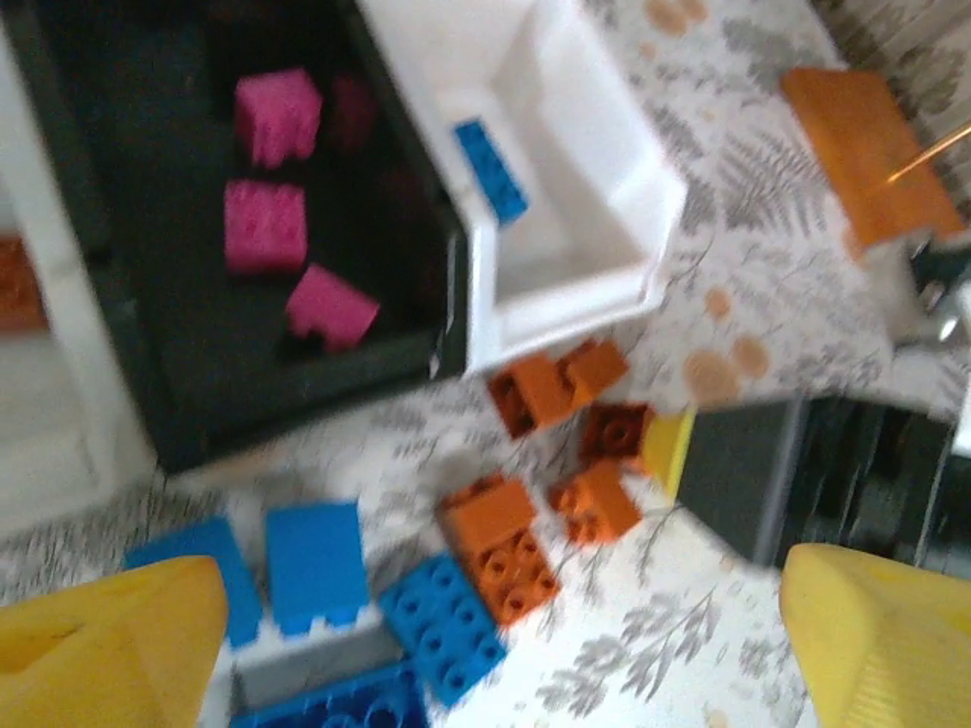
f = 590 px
checking depth order, the magenta brick at (x=325, y=307) or the white container at (x=524, y=67) nearer the camera? Answer in JSON. -> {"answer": "magenta brick"}
